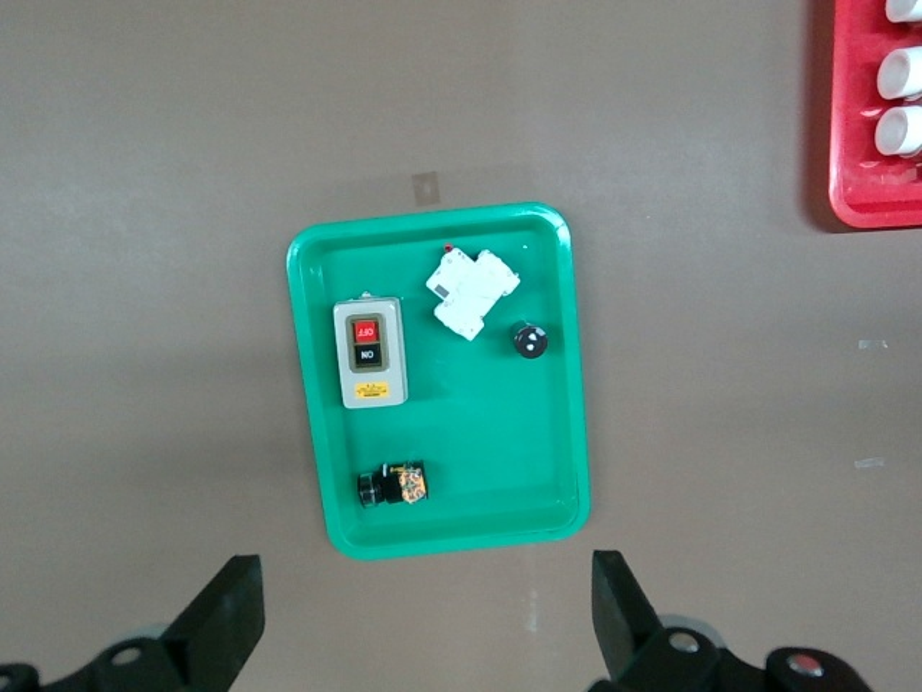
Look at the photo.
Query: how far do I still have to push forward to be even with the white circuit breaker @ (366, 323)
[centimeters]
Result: Approx. 34.1 cm.
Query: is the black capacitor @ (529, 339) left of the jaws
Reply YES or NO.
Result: NO
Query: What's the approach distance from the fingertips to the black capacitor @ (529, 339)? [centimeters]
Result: Something like 34.6 cm.
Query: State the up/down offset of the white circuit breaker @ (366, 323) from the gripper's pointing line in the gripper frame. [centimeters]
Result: Nudge it 5.8 cm up.
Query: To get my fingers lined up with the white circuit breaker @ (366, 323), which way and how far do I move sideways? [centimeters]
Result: Probably 7.9 cm left.
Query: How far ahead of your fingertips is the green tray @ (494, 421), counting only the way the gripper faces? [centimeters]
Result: Approx. 40.2 cm.
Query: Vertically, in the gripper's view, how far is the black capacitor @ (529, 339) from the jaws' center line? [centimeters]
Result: 4.4 cm up relative to the gripper axis.
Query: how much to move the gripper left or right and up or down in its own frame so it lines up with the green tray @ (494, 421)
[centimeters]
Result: Move the gripper 3.9 cm right and 4.4 cm down.
